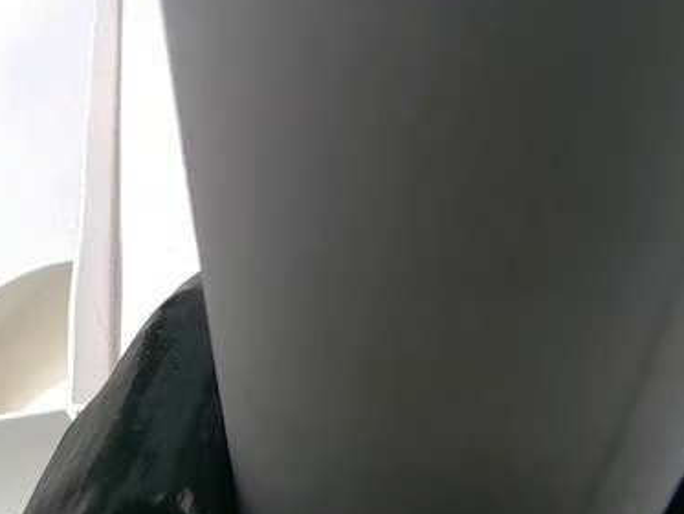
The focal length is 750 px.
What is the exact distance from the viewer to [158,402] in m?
0.06

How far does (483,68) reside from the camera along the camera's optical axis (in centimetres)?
4.3

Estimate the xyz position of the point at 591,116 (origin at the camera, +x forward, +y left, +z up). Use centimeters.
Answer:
(4.5, -1.5, 0.9)

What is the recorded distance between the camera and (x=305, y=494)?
5.8 centimetres

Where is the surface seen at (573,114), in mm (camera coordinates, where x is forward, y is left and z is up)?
(45, -14, 9)

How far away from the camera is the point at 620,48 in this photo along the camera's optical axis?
0.04 m

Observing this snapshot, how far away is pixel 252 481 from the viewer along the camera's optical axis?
0.201ft

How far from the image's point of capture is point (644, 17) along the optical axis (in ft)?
0.14

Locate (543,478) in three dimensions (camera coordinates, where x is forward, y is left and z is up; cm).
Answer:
(5.4, -1.4, -1.6)

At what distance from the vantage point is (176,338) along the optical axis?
6.8 cm

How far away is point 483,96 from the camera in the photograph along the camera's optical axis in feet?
0.14

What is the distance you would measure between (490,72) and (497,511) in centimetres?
3.2

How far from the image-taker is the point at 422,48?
0.04m
